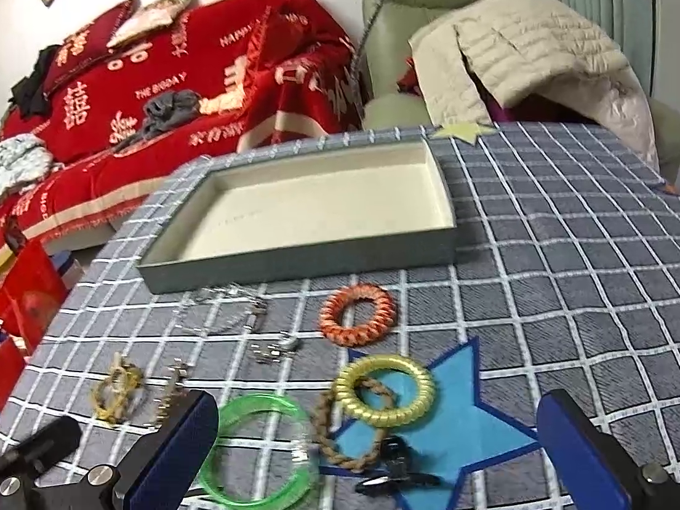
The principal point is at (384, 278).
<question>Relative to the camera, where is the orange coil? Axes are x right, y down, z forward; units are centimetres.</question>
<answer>(-0.6, 3.1, 24.9)</answer>
